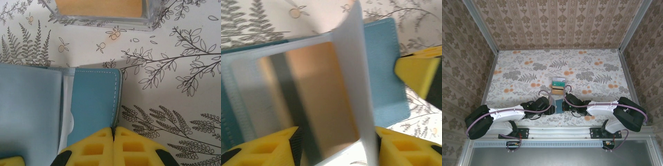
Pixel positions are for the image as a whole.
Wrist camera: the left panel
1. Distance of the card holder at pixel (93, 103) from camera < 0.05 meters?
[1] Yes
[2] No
[2] No
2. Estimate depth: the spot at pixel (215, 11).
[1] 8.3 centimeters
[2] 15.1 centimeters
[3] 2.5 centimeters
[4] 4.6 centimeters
[1] 8.3 centimeters
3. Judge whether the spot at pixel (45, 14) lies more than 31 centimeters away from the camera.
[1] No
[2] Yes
[1] No
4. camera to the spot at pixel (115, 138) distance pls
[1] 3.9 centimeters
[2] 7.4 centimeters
[2] 7.4 centimeters
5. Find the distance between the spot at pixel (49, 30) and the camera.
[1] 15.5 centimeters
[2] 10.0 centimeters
[1] 15.5 centimeters
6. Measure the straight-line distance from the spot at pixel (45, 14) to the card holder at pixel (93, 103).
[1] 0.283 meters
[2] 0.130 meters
[2] 0.130 meters
